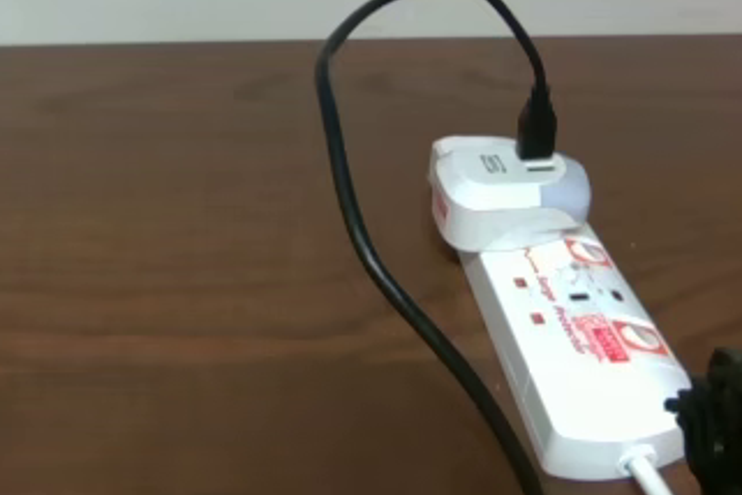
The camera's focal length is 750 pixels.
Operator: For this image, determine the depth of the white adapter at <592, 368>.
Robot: Somewhere near 287 millimeters.
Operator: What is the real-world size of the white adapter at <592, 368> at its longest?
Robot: close to 149 millimeters
